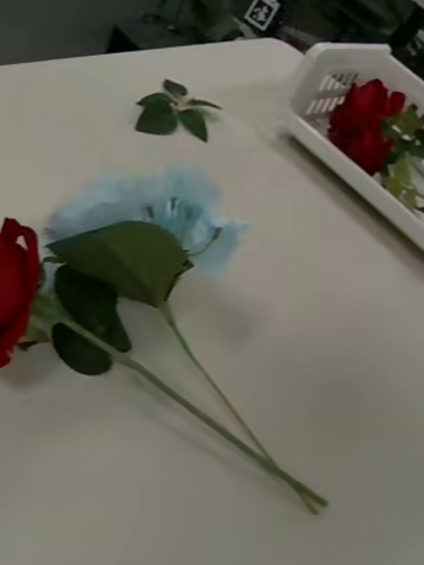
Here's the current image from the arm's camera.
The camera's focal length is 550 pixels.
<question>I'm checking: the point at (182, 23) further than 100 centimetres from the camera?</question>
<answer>yes</answer>
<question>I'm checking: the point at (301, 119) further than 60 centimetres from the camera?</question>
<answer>yes</answer>
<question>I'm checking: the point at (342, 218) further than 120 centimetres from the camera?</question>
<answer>no</answer>
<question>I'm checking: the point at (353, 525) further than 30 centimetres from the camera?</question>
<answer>yes</answer>
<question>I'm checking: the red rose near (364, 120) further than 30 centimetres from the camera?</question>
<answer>yes</answer>
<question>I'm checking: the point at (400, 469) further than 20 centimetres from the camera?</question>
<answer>yes</answer>
